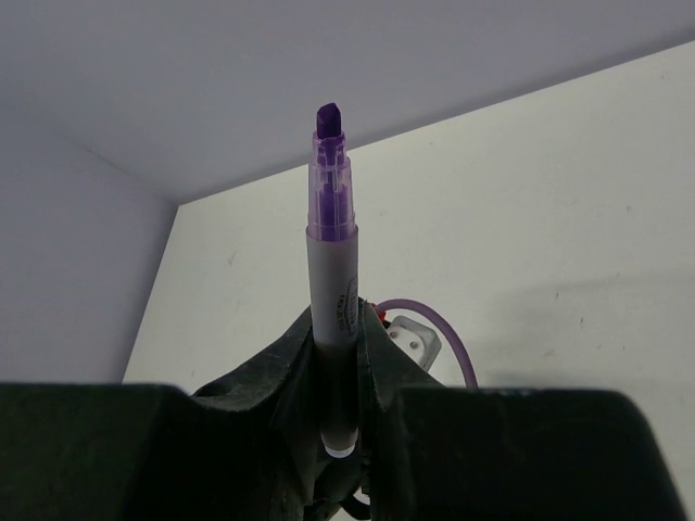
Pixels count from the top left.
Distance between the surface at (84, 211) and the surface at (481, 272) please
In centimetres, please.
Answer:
80.0 cm
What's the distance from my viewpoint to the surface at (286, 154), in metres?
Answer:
0.807 m
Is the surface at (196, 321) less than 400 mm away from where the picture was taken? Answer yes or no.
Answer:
No
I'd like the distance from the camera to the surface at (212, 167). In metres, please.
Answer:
0.881 m
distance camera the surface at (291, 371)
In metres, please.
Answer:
0.087 m
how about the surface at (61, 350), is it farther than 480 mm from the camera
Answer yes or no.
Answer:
Yes
